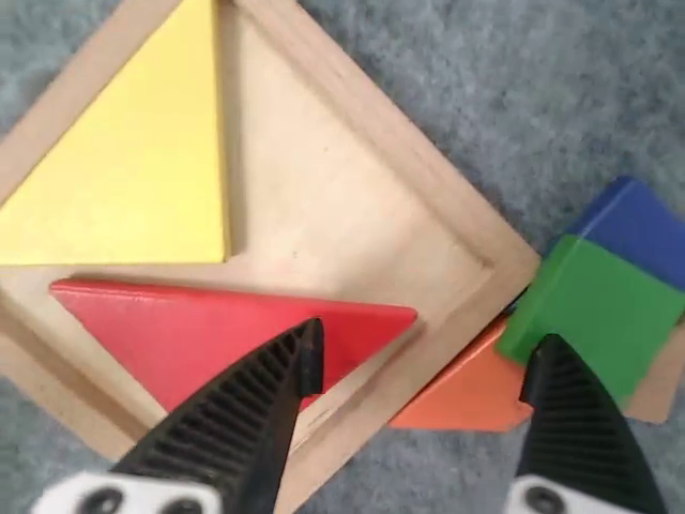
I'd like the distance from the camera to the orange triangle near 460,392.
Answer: 0.136 m
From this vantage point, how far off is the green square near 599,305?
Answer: 0.124 m
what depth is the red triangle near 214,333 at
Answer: 0.134 m
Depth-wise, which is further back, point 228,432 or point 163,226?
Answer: point 163,226
